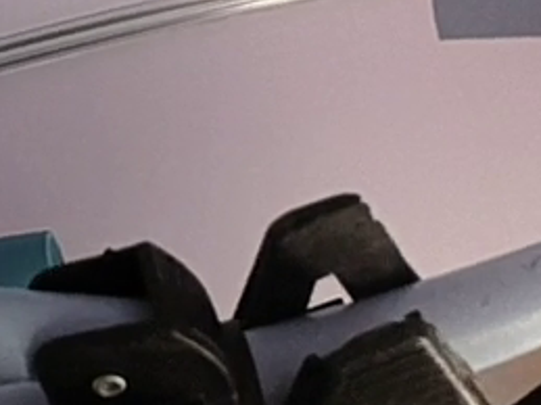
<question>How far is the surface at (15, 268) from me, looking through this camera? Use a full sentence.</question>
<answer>The camera is separated from the surface at (15, 268) by 0.489 metres.</answer>
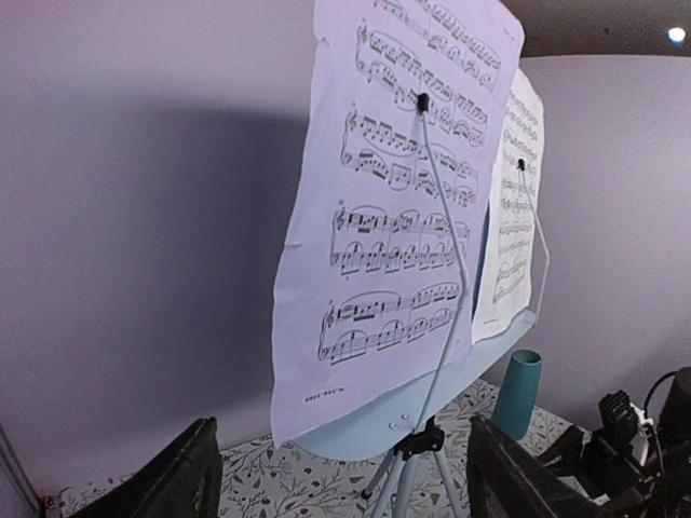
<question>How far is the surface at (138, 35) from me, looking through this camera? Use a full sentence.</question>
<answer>The camera is separated from the surface at (138, 35) by 0.429 metres.</answer>
